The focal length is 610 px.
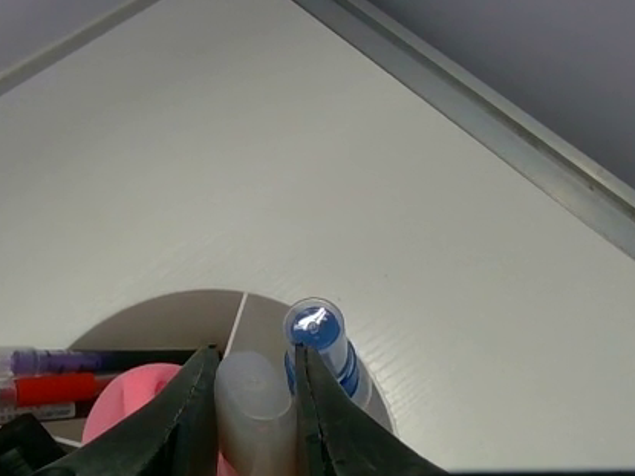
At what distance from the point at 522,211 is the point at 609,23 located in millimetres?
113

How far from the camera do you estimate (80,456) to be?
0.080m

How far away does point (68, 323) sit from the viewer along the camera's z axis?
34.4 centimetres

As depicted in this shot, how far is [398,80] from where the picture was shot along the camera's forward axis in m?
0.444

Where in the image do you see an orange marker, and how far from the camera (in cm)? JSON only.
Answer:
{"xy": [256, 443], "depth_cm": 12.5}

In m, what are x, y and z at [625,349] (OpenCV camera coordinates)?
(0.158, 0.058, 0.316)

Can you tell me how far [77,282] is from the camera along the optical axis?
14.15 inches

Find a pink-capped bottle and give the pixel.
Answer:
(127, 407)

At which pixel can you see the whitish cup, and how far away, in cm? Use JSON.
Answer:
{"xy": [170, 316], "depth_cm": 24.0}

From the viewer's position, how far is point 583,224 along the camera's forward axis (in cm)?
35.8

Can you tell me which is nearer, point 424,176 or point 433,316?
point 433,316

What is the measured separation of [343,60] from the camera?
0.445 m

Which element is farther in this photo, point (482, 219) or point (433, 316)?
point (482, 219)

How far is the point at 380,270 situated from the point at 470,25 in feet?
0.678

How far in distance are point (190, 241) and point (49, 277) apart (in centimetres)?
9.0

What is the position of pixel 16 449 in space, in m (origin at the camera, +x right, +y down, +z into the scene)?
(-0.104, 0.072, 0.196)

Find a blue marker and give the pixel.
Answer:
[317,337]

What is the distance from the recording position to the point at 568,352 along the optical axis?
317mm

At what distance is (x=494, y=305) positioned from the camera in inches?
13.14

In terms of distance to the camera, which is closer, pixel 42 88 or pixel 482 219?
pixel 482 219

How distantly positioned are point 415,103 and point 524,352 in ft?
0.604
